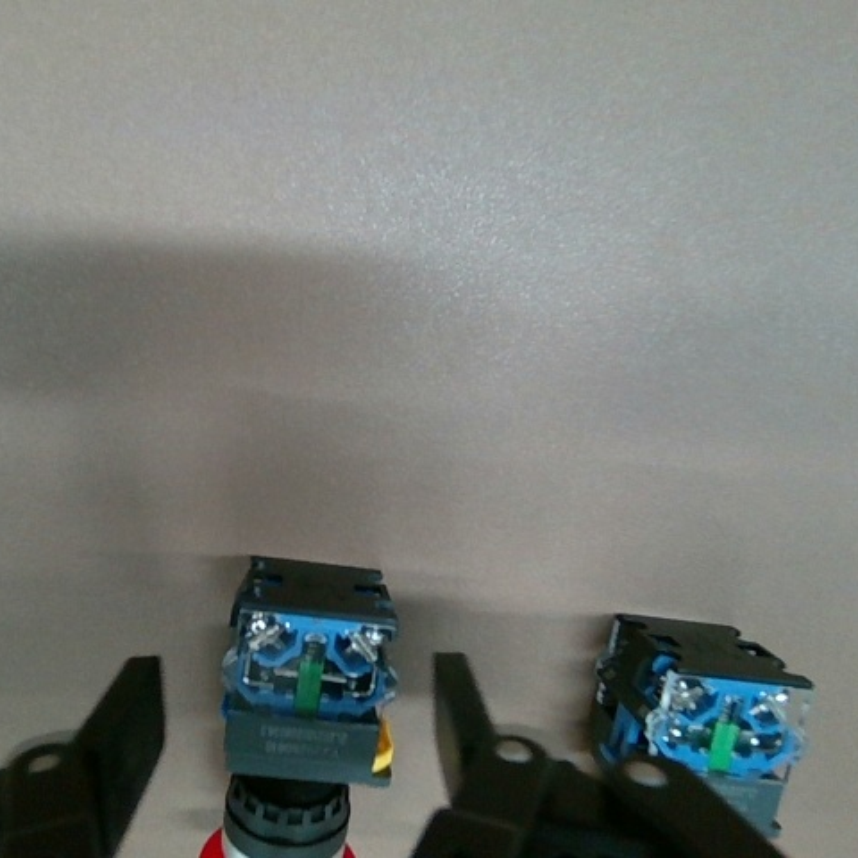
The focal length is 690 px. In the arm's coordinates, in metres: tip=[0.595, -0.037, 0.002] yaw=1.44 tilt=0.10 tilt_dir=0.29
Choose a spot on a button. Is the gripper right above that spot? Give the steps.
Button: at (304, 687)
Going straight down, the gripper lands at: (296, 683)
Error right in the picture ≈ 0.002 m
Error up in the picture ≈ 0.012 m
Picture right, in the arm's axes = (cos(yaw), sin(yaw)) = (cos(1.44), sin(1.44)) = (0.130, 0.991)
Picture up, in the arm's axes = (-sin(yaw), cos(yaw)) = (-0.991, 0.130)
Move = error right · picture right + error up · picture up = 0.002 · (0.130, 0.991) + 0.012 · (-0.991, 0.130) = (-0.012, 0.004) m
Goal = tip + move = (0.595, -0.037) + (-0.012, 0.004) = (0.583, -0.033) m
Length of the move = √((-0.012)² + 0.004²) = 0.013 m
Lined up (within 0.02 m)? 0.013 < 0.02, so yes
